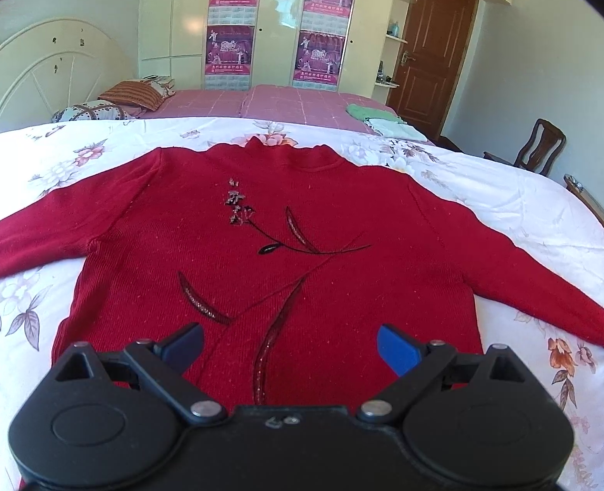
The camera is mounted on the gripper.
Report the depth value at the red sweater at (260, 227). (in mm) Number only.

270

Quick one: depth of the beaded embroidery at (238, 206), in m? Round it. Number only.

0.29

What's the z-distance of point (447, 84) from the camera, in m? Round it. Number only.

2.64

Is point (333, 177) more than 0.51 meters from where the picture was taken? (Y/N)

N

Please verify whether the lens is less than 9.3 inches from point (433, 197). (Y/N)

N

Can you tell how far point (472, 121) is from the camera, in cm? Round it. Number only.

259

